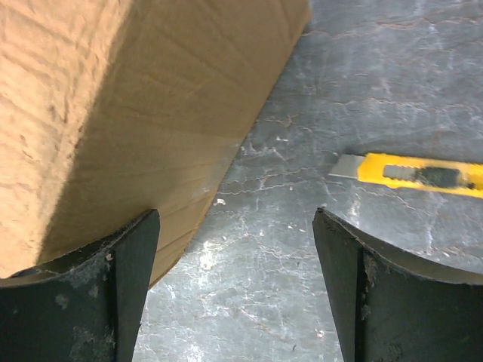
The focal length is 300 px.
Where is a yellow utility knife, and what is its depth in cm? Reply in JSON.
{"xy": [393, 171], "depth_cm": 21.8}
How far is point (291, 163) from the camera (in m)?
0.245
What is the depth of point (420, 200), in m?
0.223
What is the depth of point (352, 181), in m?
0.235
